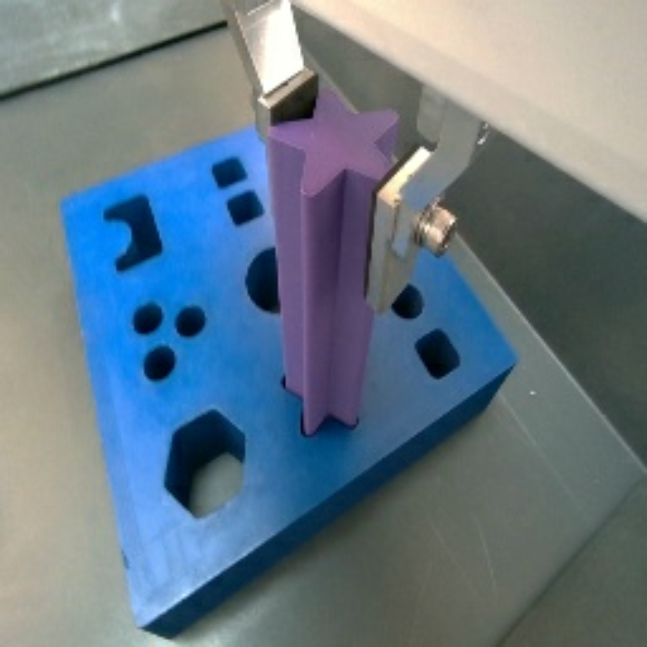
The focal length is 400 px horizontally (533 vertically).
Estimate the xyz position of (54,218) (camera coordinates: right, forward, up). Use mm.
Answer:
(-229, 341, 69)

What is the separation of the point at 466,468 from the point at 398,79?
0.271m

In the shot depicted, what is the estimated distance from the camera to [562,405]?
28.4cm

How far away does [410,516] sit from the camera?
247mm

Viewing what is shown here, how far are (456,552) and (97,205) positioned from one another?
29.8 cm

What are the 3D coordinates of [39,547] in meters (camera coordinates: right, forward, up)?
(-0.163, 0.230, -0.099)

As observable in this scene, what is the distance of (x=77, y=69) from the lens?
0.431 meters

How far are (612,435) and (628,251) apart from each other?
0.325 ft

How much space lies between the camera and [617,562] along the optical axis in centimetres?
22.2

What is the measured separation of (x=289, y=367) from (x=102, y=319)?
12.4 centimetres

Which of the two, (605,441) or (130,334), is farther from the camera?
(605,441)

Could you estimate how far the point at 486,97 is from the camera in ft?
0.249

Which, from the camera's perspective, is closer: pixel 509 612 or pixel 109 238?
pixel 509 612

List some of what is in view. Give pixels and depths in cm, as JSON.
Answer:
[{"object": "peg", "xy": [329, 279], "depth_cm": 14.5}, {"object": "board", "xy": [109, 327], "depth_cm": 23.9}]

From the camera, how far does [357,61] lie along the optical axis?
410 mm

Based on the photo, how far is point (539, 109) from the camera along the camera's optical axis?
7.0cm

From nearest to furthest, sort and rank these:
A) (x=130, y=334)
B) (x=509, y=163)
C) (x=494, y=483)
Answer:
1. (x=130, y=334)
2. (x=494, y=483)
3. (x=509, y=163)

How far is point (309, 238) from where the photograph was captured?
0.413 feet
